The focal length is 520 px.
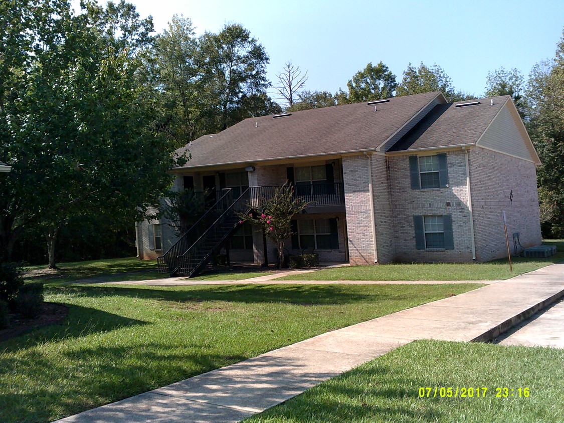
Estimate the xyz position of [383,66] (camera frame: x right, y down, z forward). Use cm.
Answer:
(977, -1395, 5041)

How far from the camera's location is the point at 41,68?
1371 cm

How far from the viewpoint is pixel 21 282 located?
32.9 ft

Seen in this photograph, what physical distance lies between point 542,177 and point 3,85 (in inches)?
1324

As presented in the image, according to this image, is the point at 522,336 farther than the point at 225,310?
No

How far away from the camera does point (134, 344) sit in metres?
7.67

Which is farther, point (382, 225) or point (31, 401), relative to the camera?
point (382, 225)

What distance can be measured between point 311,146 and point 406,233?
5.67 metres

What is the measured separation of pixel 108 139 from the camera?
13.5 meters

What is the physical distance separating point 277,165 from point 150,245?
37.3 feet

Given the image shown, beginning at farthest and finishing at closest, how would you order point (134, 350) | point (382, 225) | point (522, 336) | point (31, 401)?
point (382, 225) → point (522, 336) → point (134, 350) → point (31, 401)

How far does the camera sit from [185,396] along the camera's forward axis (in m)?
5.67

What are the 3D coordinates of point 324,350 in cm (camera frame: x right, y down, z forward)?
(61, 200, 754)

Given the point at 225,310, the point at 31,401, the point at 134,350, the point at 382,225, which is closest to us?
the point at 31,401

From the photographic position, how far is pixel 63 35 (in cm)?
1437

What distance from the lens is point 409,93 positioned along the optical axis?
4662cm

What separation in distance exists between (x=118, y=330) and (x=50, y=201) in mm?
4856

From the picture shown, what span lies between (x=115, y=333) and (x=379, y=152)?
15667 millimetres

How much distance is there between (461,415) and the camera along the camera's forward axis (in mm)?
4746

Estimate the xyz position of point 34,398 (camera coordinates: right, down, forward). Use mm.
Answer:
(-2607, 1966, 5500)

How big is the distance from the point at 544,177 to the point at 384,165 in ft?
60.9

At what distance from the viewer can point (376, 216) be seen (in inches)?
853

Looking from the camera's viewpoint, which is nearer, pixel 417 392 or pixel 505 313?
pixel 417 392
